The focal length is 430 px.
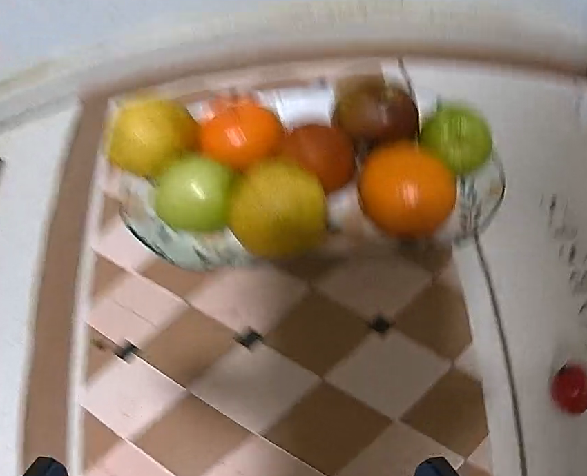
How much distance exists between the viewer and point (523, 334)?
254 mm

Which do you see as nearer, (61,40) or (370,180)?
(370,180)

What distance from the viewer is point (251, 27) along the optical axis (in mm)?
392

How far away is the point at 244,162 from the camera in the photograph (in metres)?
0.287

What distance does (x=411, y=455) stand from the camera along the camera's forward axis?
21.8 cm

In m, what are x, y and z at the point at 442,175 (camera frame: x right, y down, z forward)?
(0.092, -0.042, 0.252)

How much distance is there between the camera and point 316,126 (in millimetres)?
275

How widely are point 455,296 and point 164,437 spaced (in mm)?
210

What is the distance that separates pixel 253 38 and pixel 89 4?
16.7cm

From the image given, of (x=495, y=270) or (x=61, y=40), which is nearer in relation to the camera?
(x=495, y=270)

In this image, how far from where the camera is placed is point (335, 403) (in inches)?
9.30

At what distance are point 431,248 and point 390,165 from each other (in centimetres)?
7.1

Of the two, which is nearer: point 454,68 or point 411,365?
point 411,365

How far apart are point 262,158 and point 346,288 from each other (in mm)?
104

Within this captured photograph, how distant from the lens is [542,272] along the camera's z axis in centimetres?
27.7

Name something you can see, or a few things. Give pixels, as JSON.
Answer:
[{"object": "glass bowl", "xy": [166, 244]}]

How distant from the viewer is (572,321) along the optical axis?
25.7cm

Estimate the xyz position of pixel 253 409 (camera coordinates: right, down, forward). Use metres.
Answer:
(-0.023, 0.102, 0.236)
